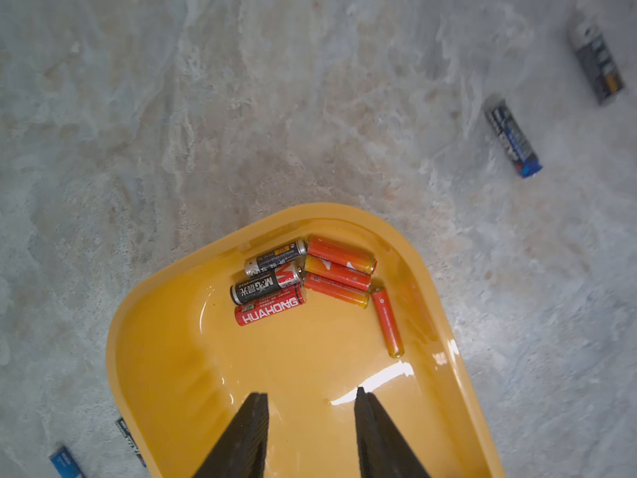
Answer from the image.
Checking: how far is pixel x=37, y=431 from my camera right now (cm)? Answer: About 22.0 centimetres.
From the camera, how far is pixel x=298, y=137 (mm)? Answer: Roughly 168 millimetres from the viewpoint.
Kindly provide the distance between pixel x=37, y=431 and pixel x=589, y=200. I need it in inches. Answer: Just about 17.3 inches.
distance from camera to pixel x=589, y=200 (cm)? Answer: Estimated at 15.8 centimetres.
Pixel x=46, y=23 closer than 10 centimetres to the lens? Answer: nope
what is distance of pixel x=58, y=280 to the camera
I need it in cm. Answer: Its depth is about 20.0 centimetres.
